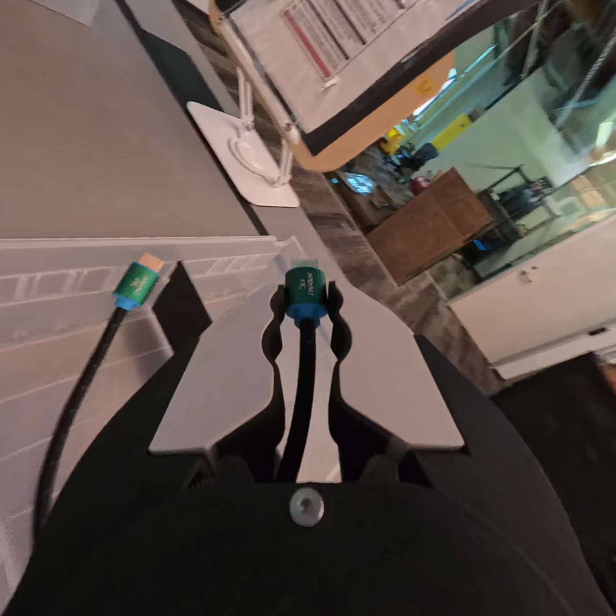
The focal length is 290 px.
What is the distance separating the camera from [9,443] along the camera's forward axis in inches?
7.36

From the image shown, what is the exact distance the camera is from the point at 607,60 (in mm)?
3539

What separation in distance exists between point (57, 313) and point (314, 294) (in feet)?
0.65

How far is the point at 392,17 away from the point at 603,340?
161.24 inches

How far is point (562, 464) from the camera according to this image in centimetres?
63.7

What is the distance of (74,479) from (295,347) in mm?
337

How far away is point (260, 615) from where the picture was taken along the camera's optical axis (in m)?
0.04

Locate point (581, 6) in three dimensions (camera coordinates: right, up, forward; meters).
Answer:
(3.616, 3.988, 3.747)

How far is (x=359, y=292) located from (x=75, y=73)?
1.637ft

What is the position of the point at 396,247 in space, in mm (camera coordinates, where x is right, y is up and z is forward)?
(838, 575, 2726)

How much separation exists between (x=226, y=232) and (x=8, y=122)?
0.23 meters

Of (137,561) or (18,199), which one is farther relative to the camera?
(18,199)

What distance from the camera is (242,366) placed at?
8.4cm

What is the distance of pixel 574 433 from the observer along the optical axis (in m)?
0.62

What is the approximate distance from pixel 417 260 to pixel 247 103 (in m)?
2.40

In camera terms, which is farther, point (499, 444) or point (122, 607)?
point (499, 444)

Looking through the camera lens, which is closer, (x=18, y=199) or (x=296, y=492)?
(x=296, y=492)

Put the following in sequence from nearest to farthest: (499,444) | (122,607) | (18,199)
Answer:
(122,607) < (499,444) < (18,199)

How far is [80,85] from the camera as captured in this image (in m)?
0.36

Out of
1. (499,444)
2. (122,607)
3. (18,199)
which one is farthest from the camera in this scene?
(18,199)

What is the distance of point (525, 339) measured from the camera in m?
3.47

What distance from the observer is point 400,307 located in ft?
8.71

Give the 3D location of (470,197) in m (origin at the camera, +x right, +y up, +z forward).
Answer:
(1.305, 0.892, 2.306)
